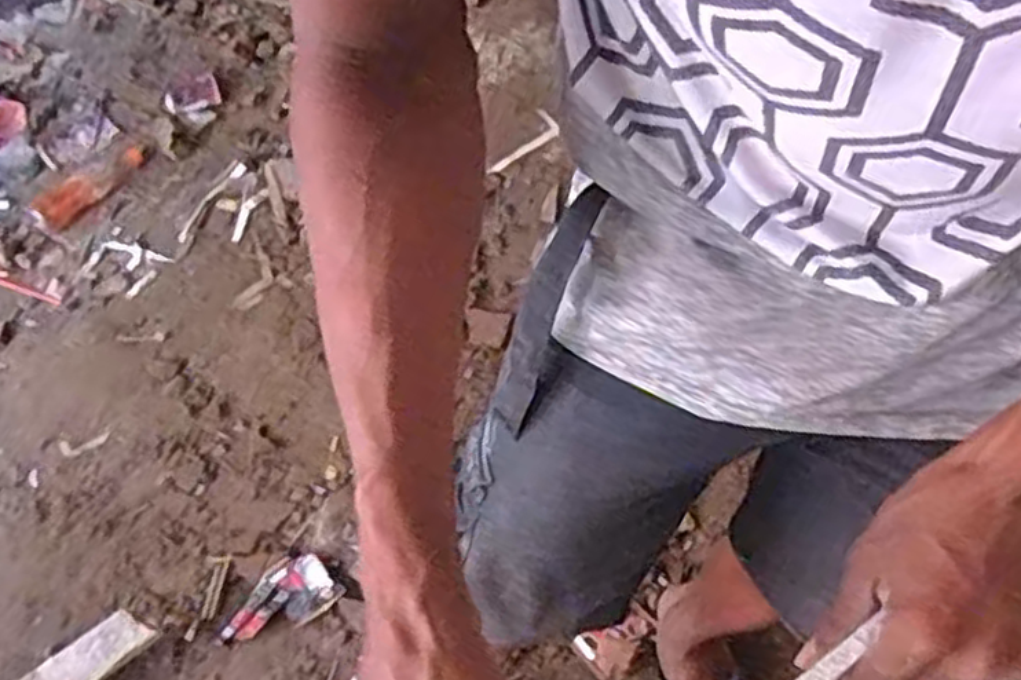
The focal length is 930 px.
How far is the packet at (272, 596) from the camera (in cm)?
130.4
